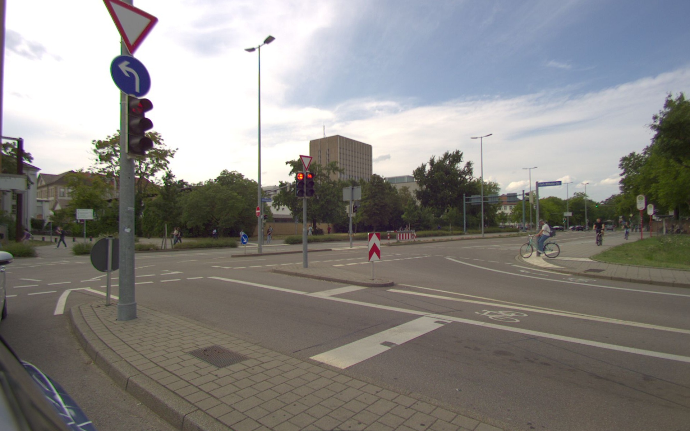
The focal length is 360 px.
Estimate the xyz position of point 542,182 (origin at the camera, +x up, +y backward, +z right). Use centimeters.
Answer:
(147, -1696, 962)

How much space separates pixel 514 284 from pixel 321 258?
10.1 metres

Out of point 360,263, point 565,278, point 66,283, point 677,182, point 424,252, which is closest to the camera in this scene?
point 66,283

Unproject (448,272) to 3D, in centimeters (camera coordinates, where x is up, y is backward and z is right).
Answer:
(-198, -1251, 379)

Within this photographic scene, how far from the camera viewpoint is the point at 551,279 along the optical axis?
11103 millimetres

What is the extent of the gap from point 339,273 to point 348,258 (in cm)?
681

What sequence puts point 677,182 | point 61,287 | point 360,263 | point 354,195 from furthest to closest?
point 677,182, point 354,195, point 360,263, point 61,287

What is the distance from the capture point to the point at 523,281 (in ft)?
35.2

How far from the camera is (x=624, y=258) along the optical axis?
15.2 m

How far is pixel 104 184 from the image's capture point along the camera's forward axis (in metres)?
56.1

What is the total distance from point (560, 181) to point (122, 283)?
696 inches

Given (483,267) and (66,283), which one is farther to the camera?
(483,267)

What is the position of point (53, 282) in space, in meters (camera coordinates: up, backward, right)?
(-1.93, -10.47, -8.36)

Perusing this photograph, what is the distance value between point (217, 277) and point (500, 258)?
12732 mm

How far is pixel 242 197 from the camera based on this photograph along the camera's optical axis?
40.0 metres

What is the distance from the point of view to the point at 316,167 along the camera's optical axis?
57210mm

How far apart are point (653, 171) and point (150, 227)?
2775 inches

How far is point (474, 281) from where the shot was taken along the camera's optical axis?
10586mm

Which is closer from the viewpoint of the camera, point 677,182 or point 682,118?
point 682,118

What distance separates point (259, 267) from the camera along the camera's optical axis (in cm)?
1357

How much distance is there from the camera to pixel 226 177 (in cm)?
4156

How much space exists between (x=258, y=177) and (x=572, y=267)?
1621 centimetres
